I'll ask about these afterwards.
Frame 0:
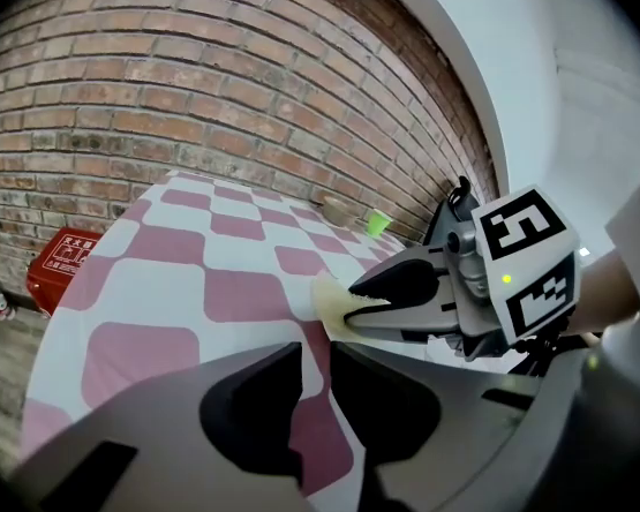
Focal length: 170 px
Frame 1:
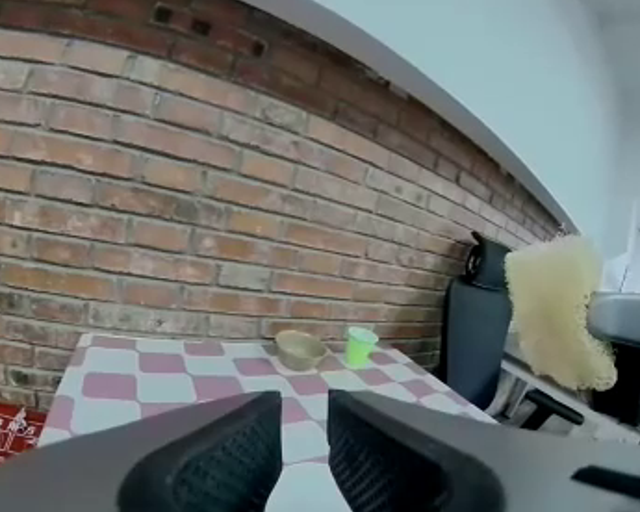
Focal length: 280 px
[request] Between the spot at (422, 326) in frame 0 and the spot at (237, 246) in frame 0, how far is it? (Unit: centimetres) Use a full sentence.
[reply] The distance of the spot at (237, 246) in frame 0 from the spot at (422, 326) in frame 0 is about 22.8 centimeters.
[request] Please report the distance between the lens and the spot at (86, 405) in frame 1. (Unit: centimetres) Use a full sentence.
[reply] The spot at (86, 405) in frame 1 sits 30.0 centimeters from the camera.
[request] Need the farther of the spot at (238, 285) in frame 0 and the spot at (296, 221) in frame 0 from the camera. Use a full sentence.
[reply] Looking at the spot at (238, 285) in frame 0 and the spot at (296, 221) in frame 0, the one further back is the spot at (296, 221) in frame 0.
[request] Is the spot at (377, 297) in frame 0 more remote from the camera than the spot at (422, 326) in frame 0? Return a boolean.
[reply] True
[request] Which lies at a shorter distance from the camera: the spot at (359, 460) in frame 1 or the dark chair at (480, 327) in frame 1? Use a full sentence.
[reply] Of the spot at (359, 460) in frame 1 and the dark chair at (480, 327) in frame 1, the one in front from the camera's view is the spot at (359, 460) in frame 1.
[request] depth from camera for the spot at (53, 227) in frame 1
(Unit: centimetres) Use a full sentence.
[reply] Seen from the camera, the spot at (53, 227) in frame 1 lies at a depth of 39.4 centimeters.
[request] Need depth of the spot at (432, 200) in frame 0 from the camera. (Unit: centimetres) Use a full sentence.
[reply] The range from the camera to the spot at (432, 200) in frame 0 is 78.1 centimeters.
